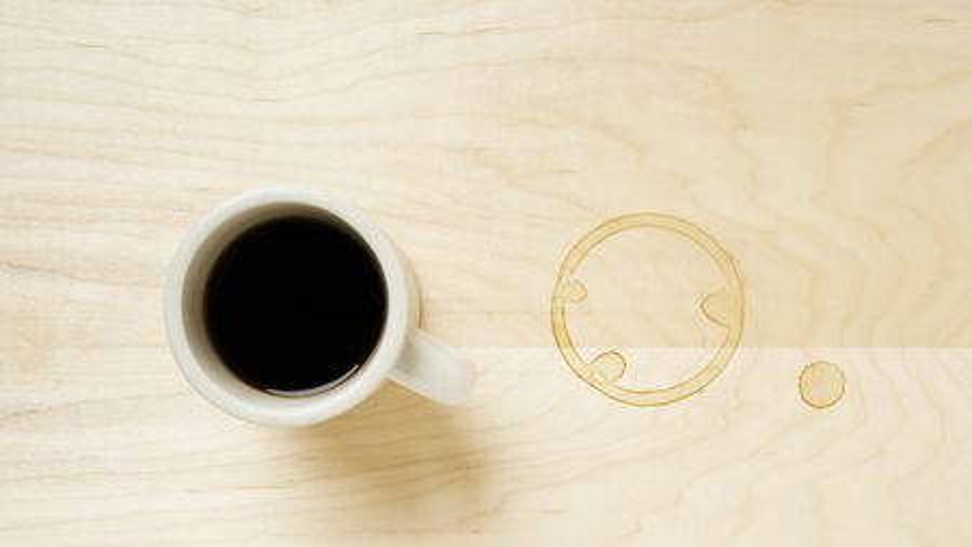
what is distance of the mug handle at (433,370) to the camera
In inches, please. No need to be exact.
about 24 inches
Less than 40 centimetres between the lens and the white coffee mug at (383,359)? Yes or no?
no
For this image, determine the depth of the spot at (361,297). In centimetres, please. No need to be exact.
about 64 centimetres
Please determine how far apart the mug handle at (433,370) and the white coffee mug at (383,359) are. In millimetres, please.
about 20 millimetres
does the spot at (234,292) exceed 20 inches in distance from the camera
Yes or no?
yes
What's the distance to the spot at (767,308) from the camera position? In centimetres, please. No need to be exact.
about 69 centimetres
